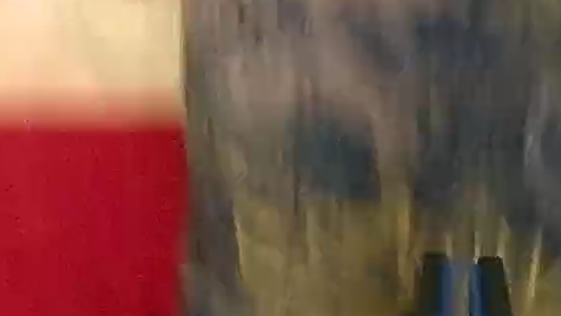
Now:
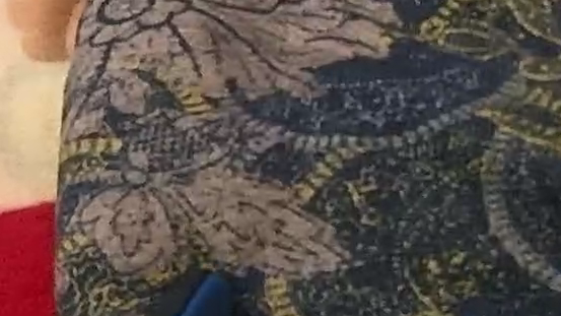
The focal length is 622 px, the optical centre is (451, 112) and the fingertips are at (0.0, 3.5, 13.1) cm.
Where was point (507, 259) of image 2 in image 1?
[511, 209]
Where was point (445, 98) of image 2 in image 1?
[472, 85]
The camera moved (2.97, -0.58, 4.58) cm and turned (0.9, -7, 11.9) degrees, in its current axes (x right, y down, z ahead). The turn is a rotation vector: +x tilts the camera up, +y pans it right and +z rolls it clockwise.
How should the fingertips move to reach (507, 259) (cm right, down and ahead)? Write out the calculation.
Same point in image 1: (511, 209)
Lens distortion: small
Without the rotation = (511, 209) rotated by (-0.9, 7, -11.9) degrees = (609, 198)
Parallax in x = 609 - 507 = 102 px
Pixels from centre = 609 - 451 = 158 px
Depth = (focal length * move right - pixels from centre * move ahead) / parallax = (622 * 2.97 - 158 * 4.58) / 102 = (1847.34 - 723.64) / 102 = 1123.7 / 102 = 11.0 cm
Right of the camera = (x - centre x) * depth / focal length = (507 - 451) * 11.0 / 622 = 1.0 cm
Down from the camera = (y - centre y) * depth / focal length = (259 - 112) * 11.0 / 622 = 2.6 cm
From the fingertips = (right, down, depth) - fingertips = (1.0, 2.6, 11.0) - (0.0, 3.5, 13.1) = (1.0, -0.9, -2.1) cm
Between the fingers? maybe
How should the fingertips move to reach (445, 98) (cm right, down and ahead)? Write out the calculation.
Same point in image 1: (472, 85)
Lens distortion: small
Without the rotation = (472, 85) rotated by (-0.9, 7, -11.9) degrees = (543, 83)
Parallax in x = 543 - 445 = 98 px
Pixels from centre = 543 - 451 = 92 px
Depth = (focal length * move right - pixels from centre * move ahead) / parallax = (622 * 2.97 - 92 * 4.58) / 98 = (1847.34 - 421.36) / 98 = 1425.98 / 98 = 14.6 cm
Right of the camera = (x - centre x) * depth / focal length = (445 - 451) * 14.6 / 622 = -0.1 cm
Down from the camera = (y - centre y) * depth / focal length = (98 - 112) * 14.6 / 622 = -0.3 cm
From the fingertips = (right, down, depth) - fingertips = (-0.1, -0.3, 14.6) - (0.0, 3.5, 13.1) = (-0.1, -3.8, 1.5) cm
Between the fingers? no
